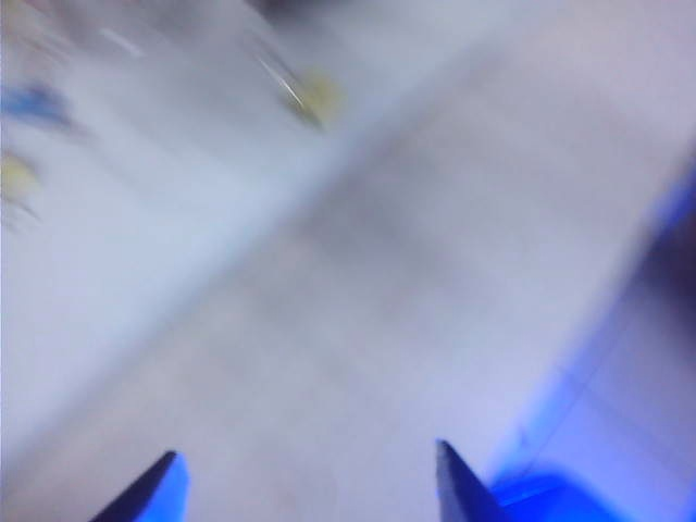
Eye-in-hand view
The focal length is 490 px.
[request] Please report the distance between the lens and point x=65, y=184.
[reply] 24.1 centimeters
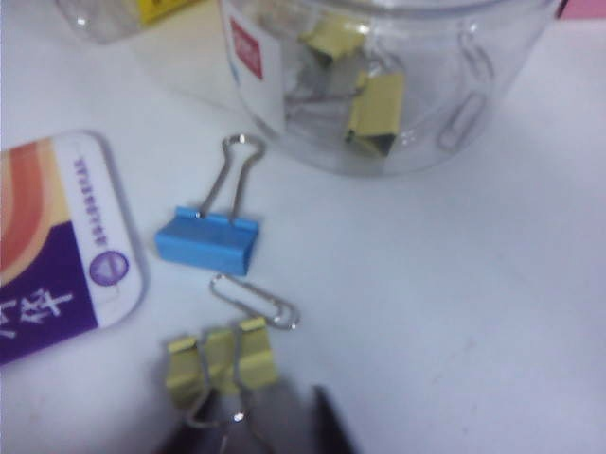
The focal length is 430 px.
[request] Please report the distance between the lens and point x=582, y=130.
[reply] 15.2 centimeters
